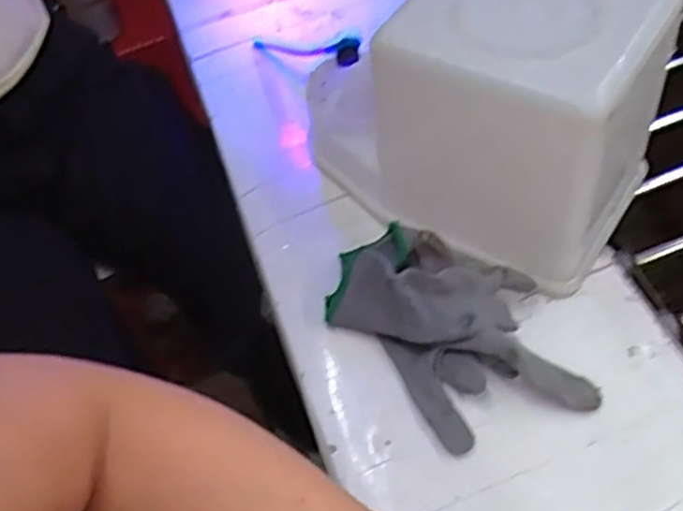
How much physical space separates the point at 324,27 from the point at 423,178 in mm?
286

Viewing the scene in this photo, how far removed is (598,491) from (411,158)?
0.253 meters

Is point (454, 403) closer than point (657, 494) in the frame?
No

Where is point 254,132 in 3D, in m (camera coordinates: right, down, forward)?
(-0.077, -0.109, 0.660)

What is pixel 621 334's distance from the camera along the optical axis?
486mm

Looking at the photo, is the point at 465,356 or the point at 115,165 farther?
the point at 115,165

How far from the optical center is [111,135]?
802 mm

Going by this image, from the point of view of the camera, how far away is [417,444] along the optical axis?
1.490ft

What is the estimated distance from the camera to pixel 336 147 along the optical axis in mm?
576

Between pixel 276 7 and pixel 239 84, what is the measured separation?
126mm

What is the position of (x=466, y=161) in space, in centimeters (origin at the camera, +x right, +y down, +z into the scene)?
(9.1, -6.8, 54.3)

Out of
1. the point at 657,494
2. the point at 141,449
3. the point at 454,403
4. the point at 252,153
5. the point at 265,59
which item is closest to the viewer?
the point at 141,449

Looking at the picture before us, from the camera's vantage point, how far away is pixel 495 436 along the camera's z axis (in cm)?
45.3

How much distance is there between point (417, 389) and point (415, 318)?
45mm

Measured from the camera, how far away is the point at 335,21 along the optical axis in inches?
30.16

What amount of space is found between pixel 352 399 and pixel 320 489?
17.0cm

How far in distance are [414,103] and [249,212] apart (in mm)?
172

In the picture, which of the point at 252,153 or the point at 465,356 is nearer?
the point at 465,356

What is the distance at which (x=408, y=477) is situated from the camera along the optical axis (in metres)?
0.441

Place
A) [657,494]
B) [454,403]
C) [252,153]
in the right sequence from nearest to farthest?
[657,494]
[454,403]
[252,153]

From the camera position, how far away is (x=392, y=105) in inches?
19.31

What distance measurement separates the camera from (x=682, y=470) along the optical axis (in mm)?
430

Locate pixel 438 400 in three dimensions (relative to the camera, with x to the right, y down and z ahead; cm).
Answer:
(6.1, 9.1, 46.8)
